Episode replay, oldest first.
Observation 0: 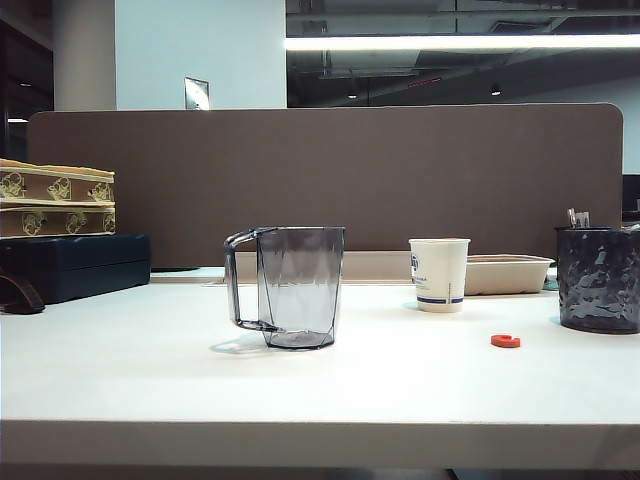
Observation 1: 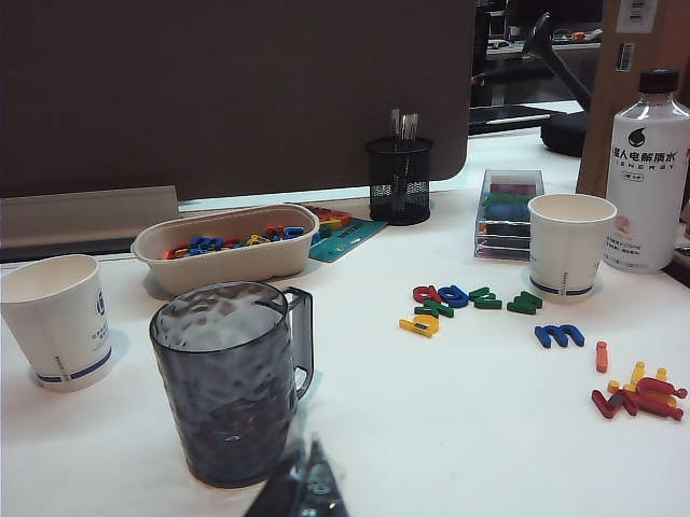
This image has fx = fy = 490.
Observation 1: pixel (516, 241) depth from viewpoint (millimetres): 527
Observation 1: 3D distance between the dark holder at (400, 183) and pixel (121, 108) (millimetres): 378
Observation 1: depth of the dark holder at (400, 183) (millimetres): 630
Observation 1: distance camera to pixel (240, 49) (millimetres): 630
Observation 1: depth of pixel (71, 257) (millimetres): 386
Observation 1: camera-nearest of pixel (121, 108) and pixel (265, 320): pixel (265, 320)
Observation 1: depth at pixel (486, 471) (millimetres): 289
